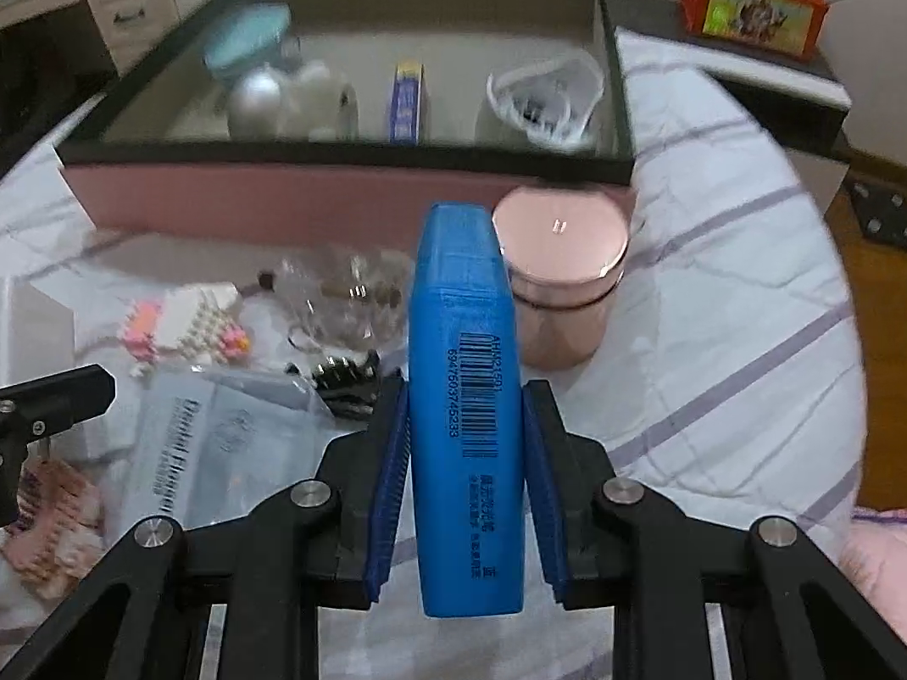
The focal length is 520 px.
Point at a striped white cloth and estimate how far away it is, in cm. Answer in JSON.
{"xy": [723, 390], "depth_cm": 17.2}
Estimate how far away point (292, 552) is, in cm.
6.1
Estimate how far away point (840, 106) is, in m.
0.880
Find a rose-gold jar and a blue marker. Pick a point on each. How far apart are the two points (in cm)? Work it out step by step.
Rose-gold jar: at (563, 241), depth ≈ 16.1 cm
Blue marker: at (464, 348), depth ≈ 11.1 cm
Difference across the image ≈ 4.0 cm
Depth difference = 16.1 − 11.1 = 5.0 cm
Distance = √(difference across the image² + depth difference²) = √(4.0² + 5.0²) = 6.4 cm
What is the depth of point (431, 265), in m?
0.123
